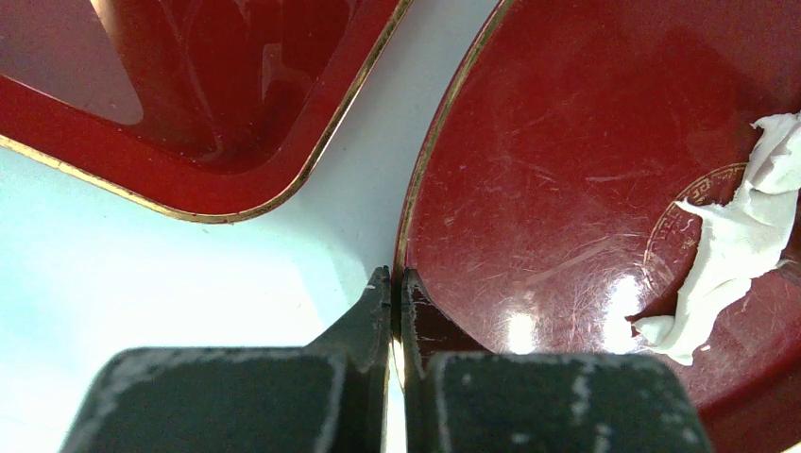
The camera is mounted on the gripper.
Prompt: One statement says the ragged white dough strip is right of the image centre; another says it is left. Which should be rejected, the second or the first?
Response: the second

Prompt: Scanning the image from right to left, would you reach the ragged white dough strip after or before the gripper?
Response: before

